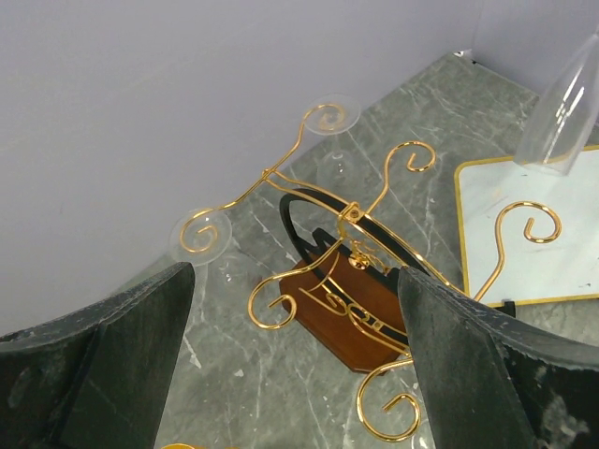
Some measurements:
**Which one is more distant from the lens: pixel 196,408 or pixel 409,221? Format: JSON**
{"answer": "pixel 409,221"}

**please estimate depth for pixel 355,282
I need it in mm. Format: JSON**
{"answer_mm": 590}

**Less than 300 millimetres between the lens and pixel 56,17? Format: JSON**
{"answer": false}

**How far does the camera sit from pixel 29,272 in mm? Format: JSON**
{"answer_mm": 535}

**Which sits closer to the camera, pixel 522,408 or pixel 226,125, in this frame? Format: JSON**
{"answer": "pixel 522,408"}

